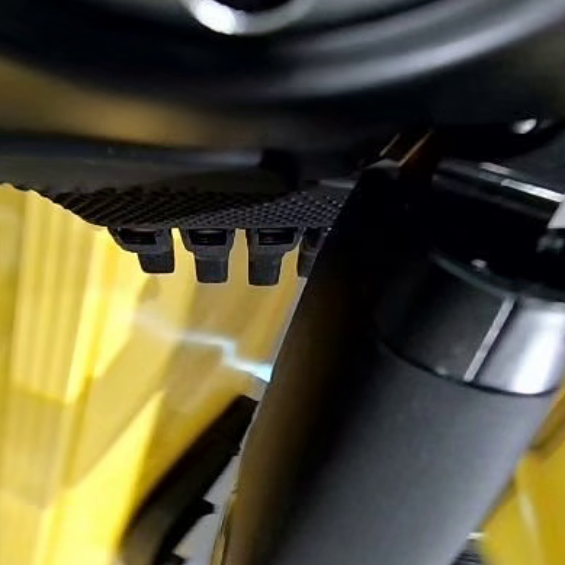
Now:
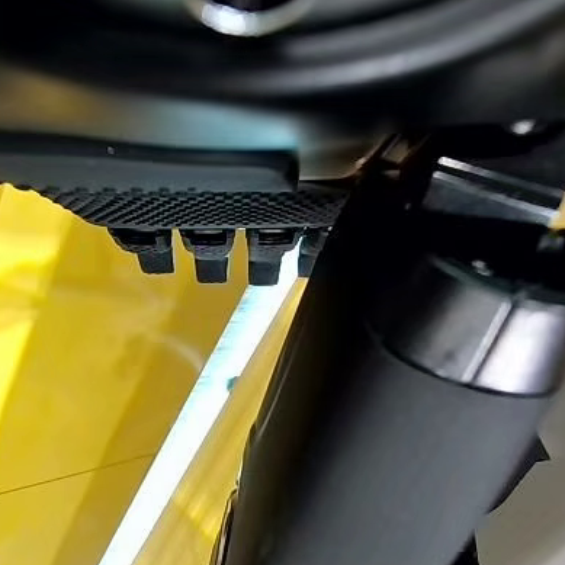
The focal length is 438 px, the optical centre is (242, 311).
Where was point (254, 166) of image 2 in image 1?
on the gripper
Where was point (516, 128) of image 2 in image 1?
on the gripper
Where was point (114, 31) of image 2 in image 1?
on the gripper
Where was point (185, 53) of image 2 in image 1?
on the gripper
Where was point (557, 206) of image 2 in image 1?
on the gripper
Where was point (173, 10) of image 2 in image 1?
on the gripper
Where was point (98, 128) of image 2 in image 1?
on the gripper
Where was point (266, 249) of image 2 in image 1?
on the gripper
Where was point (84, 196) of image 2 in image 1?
on the gripper
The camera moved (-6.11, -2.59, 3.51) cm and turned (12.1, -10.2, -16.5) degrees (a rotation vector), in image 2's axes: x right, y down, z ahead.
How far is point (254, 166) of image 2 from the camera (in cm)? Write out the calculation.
In image 1: it moves with the camera, so can't triangulate
Depth ~ 5.8 cm
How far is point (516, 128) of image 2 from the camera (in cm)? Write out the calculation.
In image 1: it moves with the camera, so can't triangulate
Depth ~ 4.9 cm
